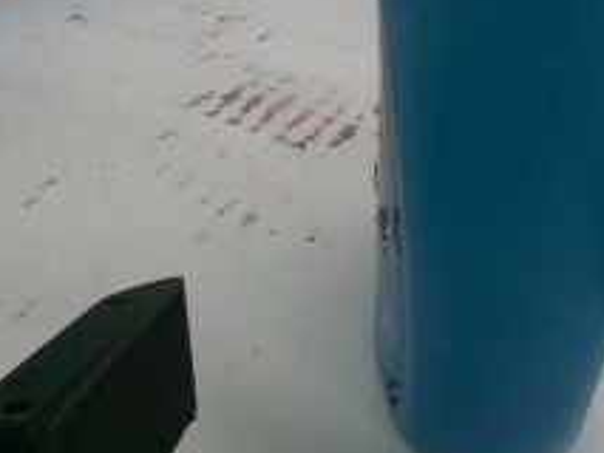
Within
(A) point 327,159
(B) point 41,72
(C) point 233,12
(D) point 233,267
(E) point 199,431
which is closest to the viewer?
(E) point 199,431

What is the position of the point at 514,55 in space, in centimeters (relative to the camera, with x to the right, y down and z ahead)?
(2.5, -2.0, 7.2)

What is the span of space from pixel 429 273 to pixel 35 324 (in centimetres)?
12.6

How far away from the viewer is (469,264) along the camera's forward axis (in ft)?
0.30

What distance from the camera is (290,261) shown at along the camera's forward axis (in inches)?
7.31

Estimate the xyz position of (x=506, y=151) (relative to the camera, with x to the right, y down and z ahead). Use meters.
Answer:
(0.027, -0.010, 0.079)

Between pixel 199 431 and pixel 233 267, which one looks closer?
pixel 199 431

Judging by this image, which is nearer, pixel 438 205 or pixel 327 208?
pixel 438 205

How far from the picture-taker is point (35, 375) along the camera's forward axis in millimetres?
72

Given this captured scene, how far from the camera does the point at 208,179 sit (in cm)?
22.1

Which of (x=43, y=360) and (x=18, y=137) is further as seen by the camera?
(x=18, y=137)

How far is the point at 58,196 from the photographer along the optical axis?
0.22 meters

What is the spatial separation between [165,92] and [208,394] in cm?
15.6

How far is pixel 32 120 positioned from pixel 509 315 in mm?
225

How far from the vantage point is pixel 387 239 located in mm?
108

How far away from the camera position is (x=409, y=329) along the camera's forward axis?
10.6 cm

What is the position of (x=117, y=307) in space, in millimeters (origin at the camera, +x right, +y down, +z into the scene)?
(-25, 11, 89)

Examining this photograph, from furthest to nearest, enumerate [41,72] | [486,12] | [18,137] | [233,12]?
[233,12] → [41,72] → [18,137] → [486,12]

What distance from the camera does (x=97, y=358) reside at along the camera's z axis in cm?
7.4

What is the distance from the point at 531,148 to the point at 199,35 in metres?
0.26

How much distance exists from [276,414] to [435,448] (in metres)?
0.04

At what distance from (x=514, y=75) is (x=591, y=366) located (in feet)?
0.19

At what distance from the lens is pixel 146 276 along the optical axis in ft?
0.62
